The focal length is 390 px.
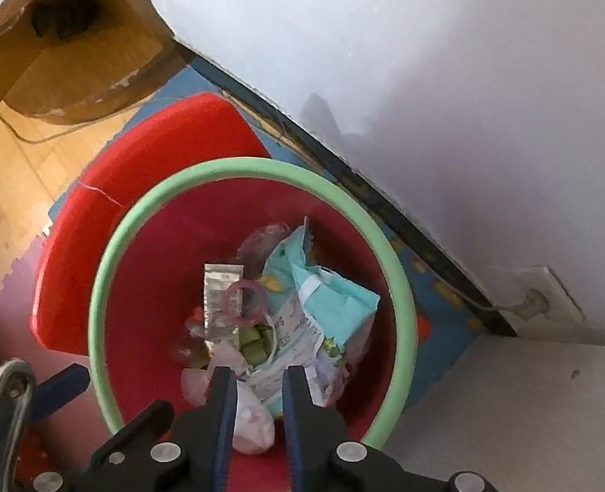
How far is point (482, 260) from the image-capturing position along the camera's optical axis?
19.35 inches

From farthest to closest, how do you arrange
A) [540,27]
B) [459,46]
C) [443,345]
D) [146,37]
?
1. [146,37]
2. [443,345]
3. [459,46]
4. [540,27]

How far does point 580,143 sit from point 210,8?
497mm

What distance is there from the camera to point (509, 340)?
0.538 m

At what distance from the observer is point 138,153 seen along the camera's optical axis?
285 mm

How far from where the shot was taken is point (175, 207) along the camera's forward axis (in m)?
0.288

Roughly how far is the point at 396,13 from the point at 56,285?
13.94 inches

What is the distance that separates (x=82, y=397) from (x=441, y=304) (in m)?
0.803

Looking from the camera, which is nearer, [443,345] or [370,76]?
[370,76]

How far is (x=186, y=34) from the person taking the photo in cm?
66.8

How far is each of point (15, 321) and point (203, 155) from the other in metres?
0.871

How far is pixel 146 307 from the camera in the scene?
1.075 feet

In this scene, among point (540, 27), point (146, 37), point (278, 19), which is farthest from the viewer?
point (146, 37)

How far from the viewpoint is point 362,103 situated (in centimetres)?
42.3

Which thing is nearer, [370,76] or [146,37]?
[370,76]

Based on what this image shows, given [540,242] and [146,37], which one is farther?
[146,37]

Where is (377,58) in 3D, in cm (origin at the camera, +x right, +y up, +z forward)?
(7.2, 17.2, 32.2)

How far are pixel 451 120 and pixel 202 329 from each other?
313mm

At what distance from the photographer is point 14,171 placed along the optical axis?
0.885m

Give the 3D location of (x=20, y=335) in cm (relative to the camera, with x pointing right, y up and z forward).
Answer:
(-73.3, -22.3, 79.7)

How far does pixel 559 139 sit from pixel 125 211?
342 mm

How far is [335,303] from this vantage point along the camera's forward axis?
0.271 metres

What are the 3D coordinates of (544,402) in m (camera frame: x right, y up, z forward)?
(0.258, -0.154, 0.321)
